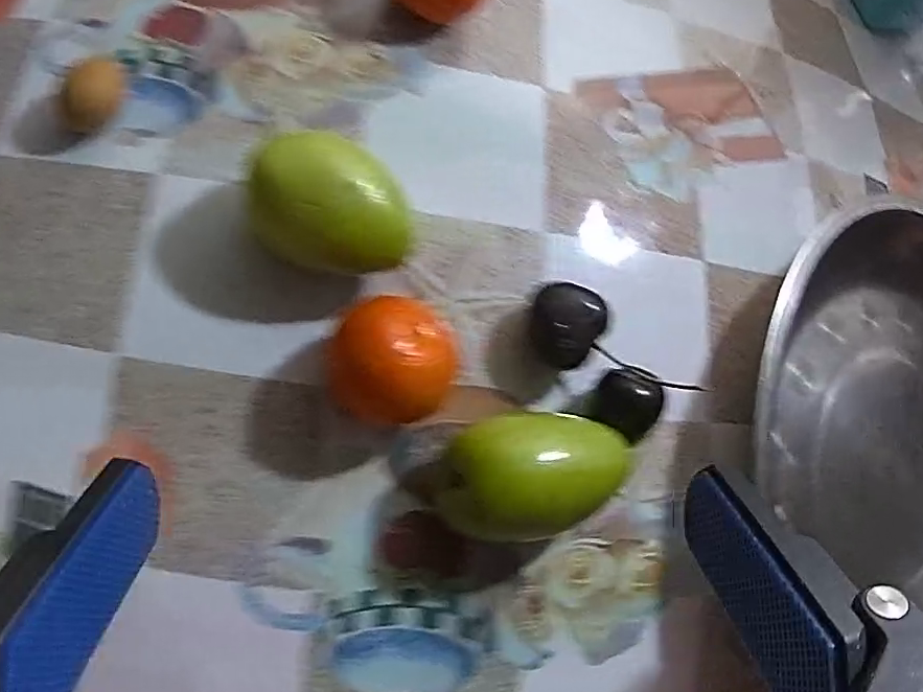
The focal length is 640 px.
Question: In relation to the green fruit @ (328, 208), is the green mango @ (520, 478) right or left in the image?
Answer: Right.

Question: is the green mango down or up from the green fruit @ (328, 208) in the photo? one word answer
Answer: Down.

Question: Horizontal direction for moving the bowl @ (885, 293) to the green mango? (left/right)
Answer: Left.

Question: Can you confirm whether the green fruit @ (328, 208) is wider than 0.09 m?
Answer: No.

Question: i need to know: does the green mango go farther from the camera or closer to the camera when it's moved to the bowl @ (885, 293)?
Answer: Farther.

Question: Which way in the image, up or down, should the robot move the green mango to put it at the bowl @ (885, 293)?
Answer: Up.

